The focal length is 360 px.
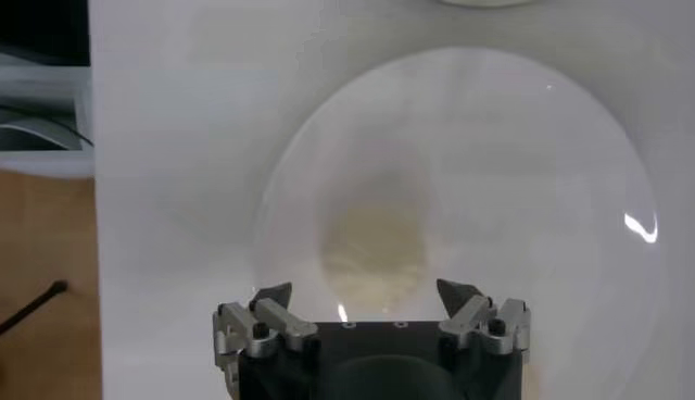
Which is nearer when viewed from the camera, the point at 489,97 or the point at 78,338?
the point at 489,97

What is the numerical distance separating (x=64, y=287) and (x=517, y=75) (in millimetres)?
1148

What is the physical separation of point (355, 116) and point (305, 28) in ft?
0.264

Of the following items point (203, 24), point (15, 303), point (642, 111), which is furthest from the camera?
point (15, 303)

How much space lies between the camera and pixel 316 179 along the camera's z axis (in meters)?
0.258

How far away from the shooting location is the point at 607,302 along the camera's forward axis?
0.960 ft

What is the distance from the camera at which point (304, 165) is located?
0.252 metres

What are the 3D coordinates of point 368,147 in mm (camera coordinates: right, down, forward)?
(13, -44, 263)

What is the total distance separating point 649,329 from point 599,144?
16.6 centimetres

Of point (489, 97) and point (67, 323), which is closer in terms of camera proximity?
point (489, 97)

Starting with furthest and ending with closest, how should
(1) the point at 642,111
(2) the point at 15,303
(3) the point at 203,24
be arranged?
1. (2) the point at 15,303
2. (1) the point at 642,111
3. (3) the point at 203,24

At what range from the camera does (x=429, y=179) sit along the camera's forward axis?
27.6 centimetres

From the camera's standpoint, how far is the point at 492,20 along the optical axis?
0.920ft

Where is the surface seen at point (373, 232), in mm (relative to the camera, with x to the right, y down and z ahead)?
(17, 19, 273)

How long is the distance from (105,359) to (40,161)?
2.211ft

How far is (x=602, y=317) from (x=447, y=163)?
0.184m

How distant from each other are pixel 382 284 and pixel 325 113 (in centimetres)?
13.5

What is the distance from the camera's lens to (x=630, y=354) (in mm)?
299

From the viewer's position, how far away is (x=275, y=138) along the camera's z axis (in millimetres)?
269

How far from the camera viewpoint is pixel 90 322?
945mm

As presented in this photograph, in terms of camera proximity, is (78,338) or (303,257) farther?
(78,338)

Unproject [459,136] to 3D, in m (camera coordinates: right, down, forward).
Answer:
(0.084, -0.054, 0.273)

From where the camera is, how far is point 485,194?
0.281 metres
